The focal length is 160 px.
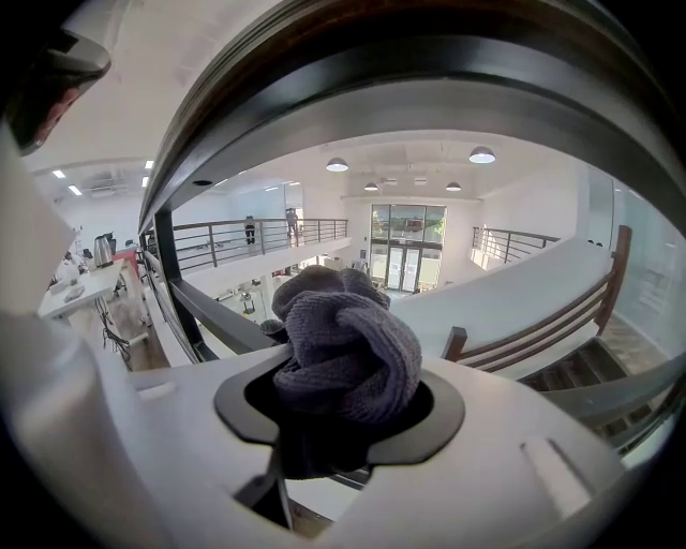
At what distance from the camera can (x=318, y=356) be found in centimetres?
11.1

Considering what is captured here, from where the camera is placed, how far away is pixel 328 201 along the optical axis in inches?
189.07

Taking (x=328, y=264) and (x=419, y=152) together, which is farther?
(x=328, y=264)

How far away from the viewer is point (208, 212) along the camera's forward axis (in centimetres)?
439.5

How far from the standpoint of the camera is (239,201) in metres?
4.886

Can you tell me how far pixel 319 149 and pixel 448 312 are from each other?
4503 mm

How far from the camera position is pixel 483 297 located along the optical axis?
0.920 meters

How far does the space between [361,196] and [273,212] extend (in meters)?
2.915

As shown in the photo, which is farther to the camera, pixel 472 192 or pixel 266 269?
pixel 472 192

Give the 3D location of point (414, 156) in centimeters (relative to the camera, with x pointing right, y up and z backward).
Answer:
(185.7, 292.1, -341.4)

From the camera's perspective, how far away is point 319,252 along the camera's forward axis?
4.330m

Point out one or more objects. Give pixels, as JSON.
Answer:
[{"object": "cloth", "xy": [346, 355]}, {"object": "handrail", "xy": [450, 103]}]

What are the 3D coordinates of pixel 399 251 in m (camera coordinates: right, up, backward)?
(2.063, 0.663, -5.567)

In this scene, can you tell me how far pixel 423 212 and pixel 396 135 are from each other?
109.26 inches

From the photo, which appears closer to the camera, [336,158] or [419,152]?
[336,158]

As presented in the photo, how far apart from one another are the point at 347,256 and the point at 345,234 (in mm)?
879

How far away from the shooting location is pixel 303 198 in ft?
12.586

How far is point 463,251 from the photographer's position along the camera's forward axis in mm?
4459
